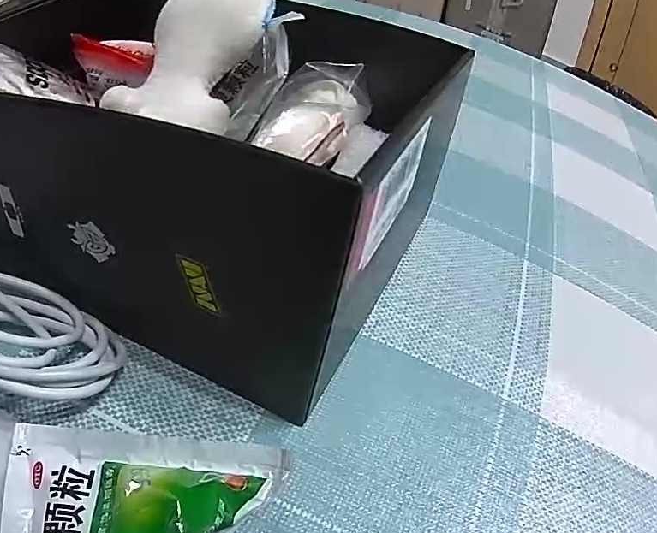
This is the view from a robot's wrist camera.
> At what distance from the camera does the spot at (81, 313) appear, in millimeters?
140
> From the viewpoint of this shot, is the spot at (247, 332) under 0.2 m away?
Yes.
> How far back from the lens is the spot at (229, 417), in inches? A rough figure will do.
5
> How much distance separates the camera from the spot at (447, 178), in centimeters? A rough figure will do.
25
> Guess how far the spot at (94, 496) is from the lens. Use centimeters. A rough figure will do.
10
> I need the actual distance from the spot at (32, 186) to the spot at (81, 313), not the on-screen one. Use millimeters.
41
